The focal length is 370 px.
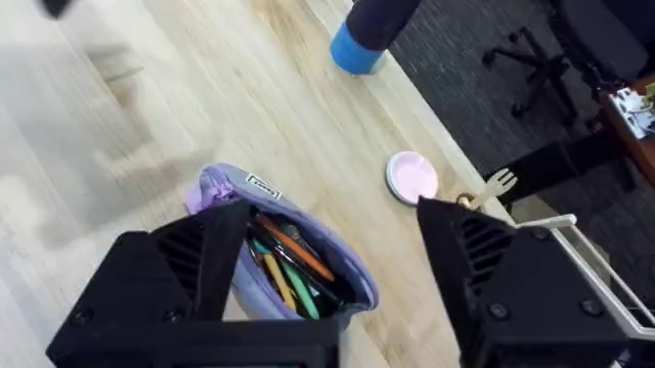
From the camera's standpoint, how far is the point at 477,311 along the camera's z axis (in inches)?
4.50

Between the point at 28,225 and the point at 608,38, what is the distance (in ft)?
7.797

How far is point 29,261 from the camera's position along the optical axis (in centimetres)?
33.6

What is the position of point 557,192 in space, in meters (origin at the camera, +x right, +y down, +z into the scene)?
(1.214, 0.075, 2.016)

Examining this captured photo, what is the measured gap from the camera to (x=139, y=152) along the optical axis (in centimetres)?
40.6

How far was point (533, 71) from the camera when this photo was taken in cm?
238.3

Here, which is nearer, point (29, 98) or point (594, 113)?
point (29, 98)

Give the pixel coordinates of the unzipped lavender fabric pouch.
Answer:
(230,194)

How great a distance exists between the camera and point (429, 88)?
193.1 centimetres

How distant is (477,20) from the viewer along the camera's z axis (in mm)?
2346

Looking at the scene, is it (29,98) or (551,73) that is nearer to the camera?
(29,98)

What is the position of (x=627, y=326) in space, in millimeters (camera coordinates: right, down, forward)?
(359, 180, 454)

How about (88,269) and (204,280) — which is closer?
(204,280)

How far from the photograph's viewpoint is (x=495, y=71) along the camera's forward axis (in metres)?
2.224

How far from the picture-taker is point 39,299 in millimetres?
329

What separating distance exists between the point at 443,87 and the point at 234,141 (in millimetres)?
1735

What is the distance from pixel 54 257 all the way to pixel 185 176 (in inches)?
5.49

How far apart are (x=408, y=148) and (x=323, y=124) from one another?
0.453 feet
